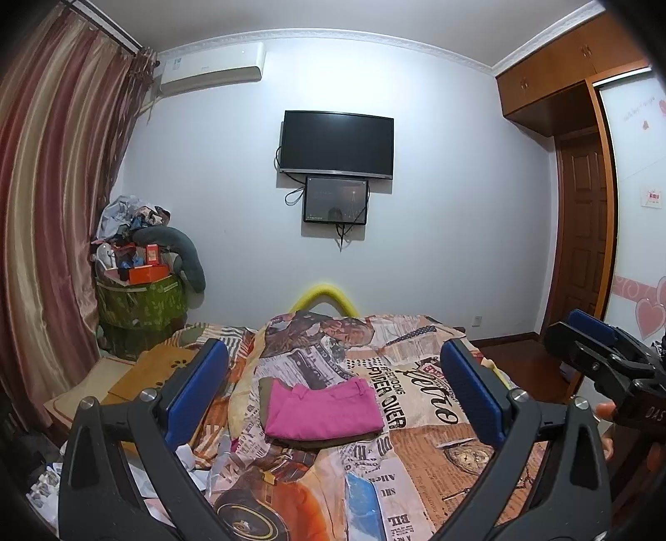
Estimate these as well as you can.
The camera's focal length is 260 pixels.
Query: depth of the TV at (337,142)
Don't use digits.
Result: one hundred forty-nine centimetres
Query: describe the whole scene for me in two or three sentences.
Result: this is a bedroom with a bed covered in a newspaper-style print, and some folded pink and olive cloth sits on it. dark gripper arms with blue pads reach in from the bottom and the right side. behind the bed there's a pale wall with a dark screen and an air conditioner, with striped curtains on the left and a wooden door and cabinets on the right.
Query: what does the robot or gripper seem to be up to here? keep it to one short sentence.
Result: it looks like clothes are being folded and stacked on the bed.
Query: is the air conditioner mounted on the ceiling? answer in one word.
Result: no
